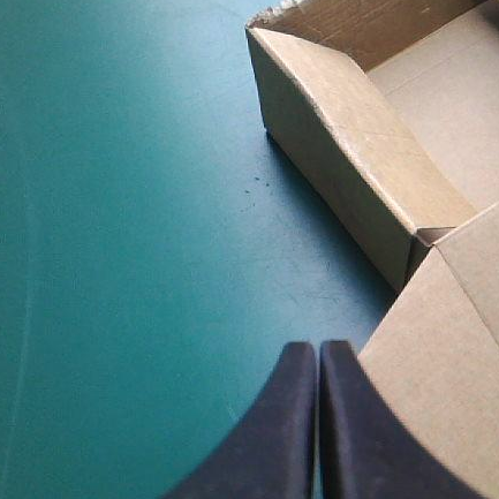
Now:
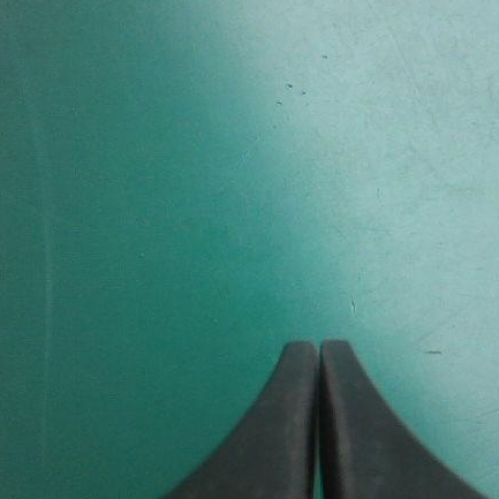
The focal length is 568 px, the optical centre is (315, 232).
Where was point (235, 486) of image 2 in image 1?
on the gripper
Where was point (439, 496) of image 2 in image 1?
on the gripper
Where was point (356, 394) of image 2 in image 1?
on the gripper
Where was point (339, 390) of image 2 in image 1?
on the gripper
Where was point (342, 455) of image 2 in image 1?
on the gripper
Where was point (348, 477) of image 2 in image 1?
on the gripper
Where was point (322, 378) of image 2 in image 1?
on the gripper
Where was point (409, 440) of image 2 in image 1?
on the gripper
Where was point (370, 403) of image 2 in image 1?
on the gripper
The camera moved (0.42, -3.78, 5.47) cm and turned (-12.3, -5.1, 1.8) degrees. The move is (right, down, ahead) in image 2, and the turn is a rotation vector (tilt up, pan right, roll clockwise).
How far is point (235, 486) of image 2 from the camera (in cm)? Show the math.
In image 1: it moves with the camera, so can't triangulate
Depth ≈ 6.8 cm
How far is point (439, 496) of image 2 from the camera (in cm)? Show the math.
In image 1: it moves with the camera, so can't triangulate
Depth ≈ 6.6 cm
